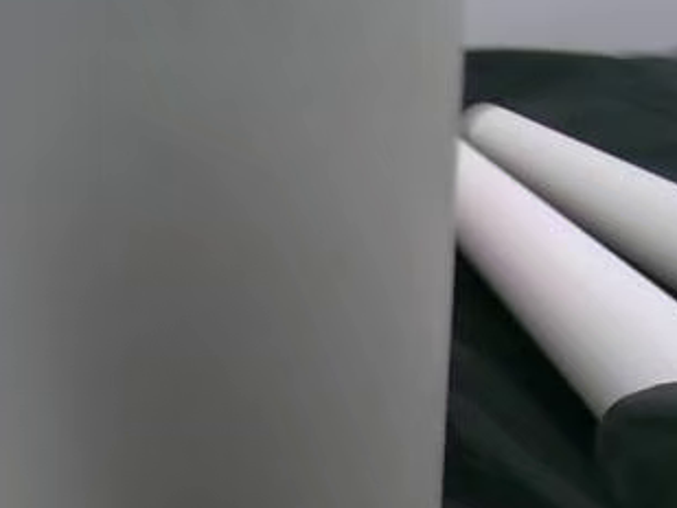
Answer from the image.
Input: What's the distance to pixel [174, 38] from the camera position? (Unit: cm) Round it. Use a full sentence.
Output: The photo places pixel [174, 38] at a depth of 4 cm.
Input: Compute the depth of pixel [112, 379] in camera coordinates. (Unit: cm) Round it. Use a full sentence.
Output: Relative to the camera, pixel [112, 379] sits at a depth of 5 cm.
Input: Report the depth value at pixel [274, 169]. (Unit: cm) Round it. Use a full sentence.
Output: The distance between the camera and pixel [274, 169] comes out to 5 cm.
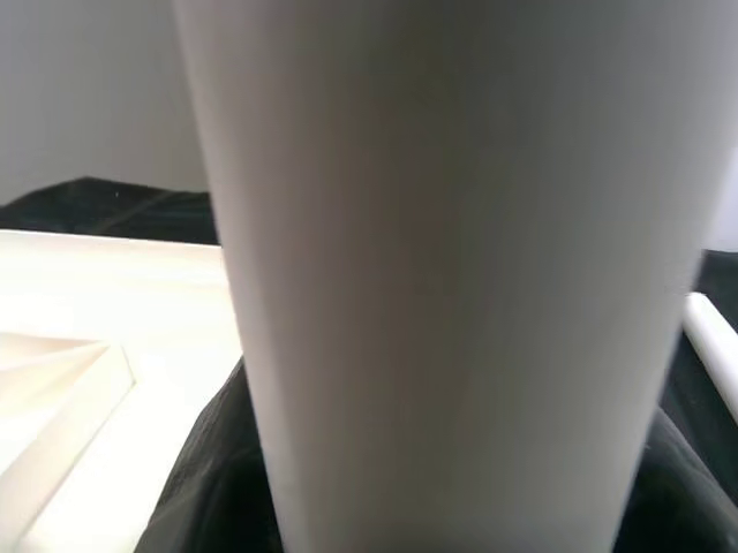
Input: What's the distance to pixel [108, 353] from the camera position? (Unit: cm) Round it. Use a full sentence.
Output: The photo places pixel [108, 353] at a depth of 30 cm.
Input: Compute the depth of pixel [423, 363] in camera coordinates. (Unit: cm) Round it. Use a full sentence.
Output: Relative to the camera, pixel [423, 363] sits at a depth of 5 cm.
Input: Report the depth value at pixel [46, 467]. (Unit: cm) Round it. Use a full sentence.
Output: The distance between the camera and pixel [46, 467] comes out to 23 cm.
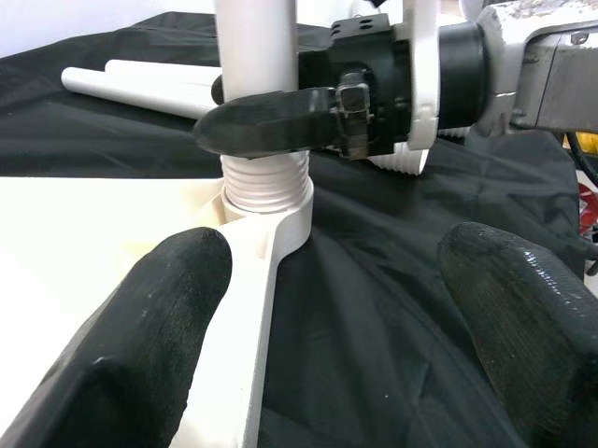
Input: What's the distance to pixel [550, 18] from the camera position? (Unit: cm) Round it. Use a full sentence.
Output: The photo places pixel [550, 18] at a depth of 15 cm.
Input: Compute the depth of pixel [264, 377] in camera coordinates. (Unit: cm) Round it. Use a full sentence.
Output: Relative to the camera, pixel [264, 377] sits at a depth of 18 cm.
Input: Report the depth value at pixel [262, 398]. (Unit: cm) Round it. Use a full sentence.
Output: The distance between the camera and pixel [262, 398] comes out to 17 cm.
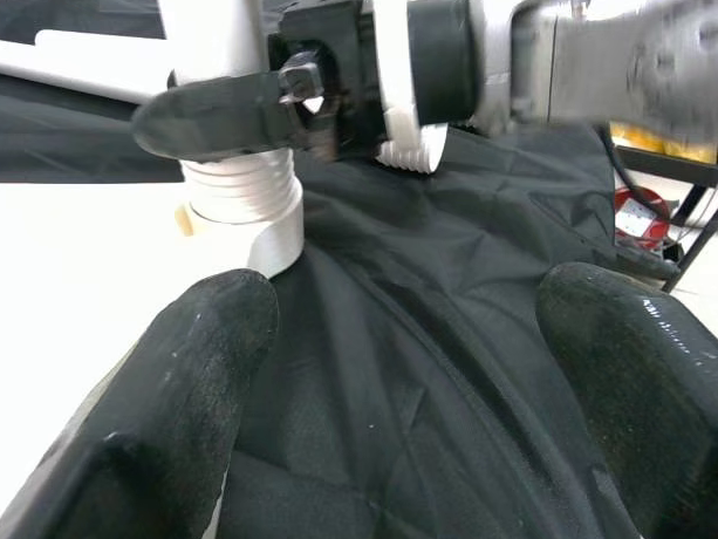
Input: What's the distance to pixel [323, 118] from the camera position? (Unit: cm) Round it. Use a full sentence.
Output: The photo places pixel [323, 118] at a depth of 17 cm.
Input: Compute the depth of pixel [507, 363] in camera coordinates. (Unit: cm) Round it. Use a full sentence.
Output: Relative to the camera, pixel [507, 363] sits at a depth of 22 cm.
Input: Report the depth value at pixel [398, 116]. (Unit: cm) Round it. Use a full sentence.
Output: The distance between the camera and pixel [398, 116] comes out to 16 cm.
